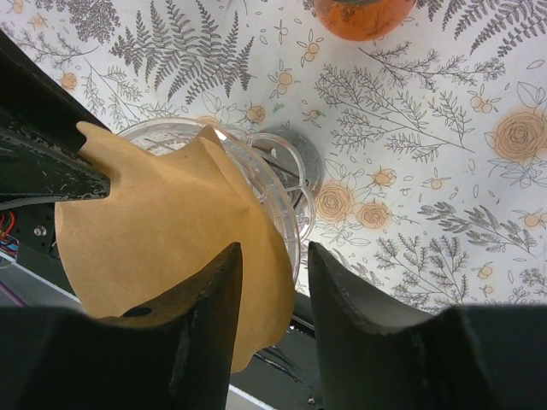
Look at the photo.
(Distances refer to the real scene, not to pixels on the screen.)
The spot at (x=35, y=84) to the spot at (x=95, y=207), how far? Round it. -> 0.05 m.
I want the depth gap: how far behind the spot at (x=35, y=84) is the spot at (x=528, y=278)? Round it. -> 0.19 m.
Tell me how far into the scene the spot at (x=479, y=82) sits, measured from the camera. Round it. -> 0.28 m.
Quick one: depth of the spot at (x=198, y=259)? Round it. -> 0.16 m.
